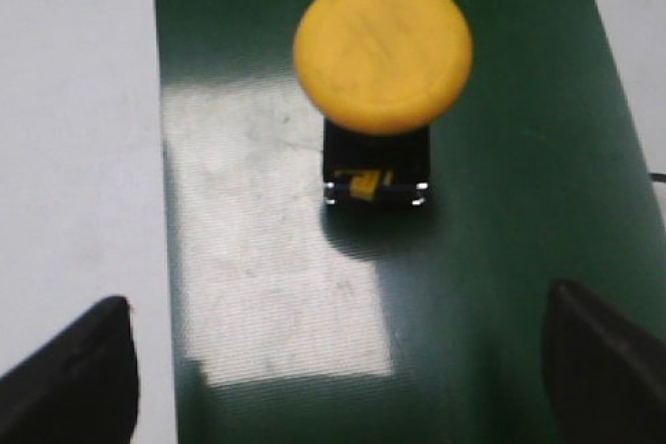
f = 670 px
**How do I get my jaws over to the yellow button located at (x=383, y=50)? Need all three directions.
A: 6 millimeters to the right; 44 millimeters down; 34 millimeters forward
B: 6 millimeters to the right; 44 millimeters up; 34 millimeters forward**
B

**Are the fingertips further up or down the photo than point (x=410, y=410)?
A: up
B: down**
A

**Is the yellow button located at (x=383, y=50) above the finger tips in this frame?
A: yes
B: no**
A

